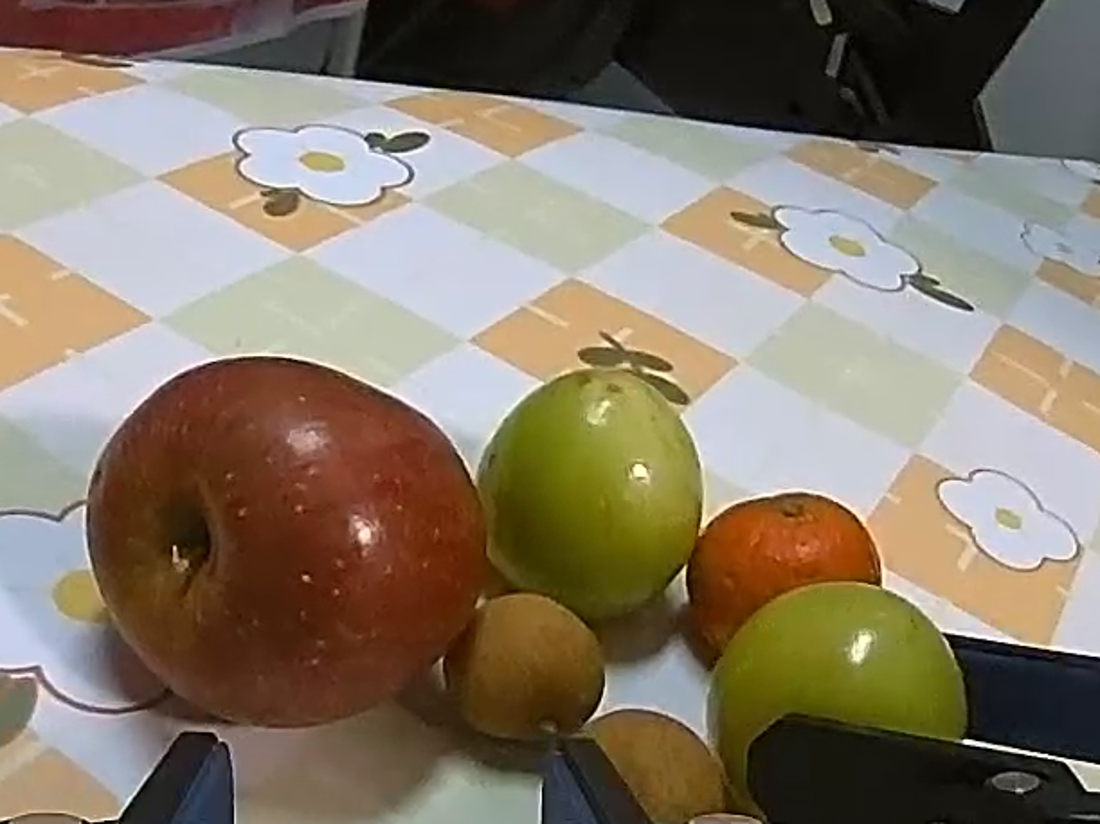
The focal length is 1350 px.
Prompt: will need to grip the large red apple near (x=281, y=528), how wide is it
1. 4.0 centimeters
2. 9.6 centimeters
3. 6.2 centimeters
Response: 3

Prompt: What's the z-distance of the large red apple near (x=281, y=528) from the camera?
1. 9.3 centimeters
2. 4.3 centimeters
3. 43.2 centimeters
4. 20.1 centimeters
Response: 4

